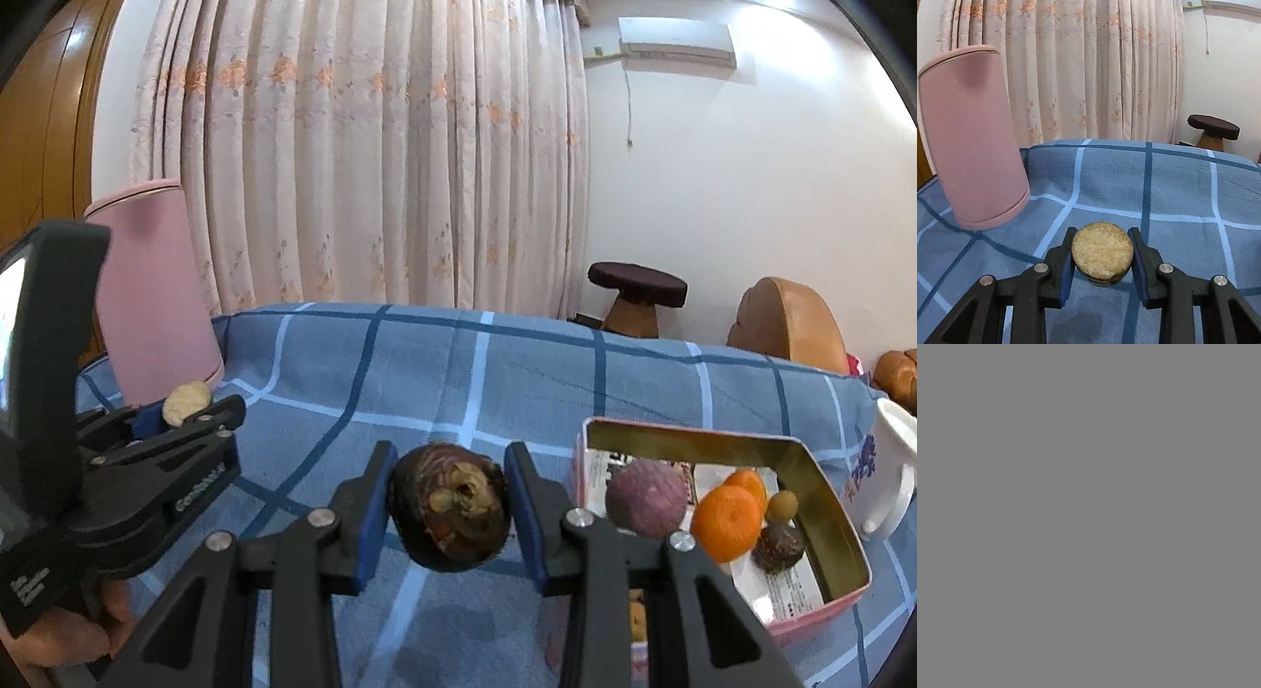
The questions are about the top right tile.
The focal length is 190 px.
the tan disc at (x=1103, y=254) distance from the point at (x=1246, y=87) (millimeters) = 2577
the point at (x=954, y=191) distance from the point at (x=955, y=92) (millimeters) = 119
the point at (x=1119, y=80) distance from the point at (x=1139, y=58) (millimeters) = 422
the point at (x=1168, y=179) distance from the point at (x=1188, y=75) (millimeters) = 2449
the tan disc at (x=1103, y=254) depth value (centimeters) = 8.9
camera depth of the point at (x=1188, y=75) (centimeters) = 195.6
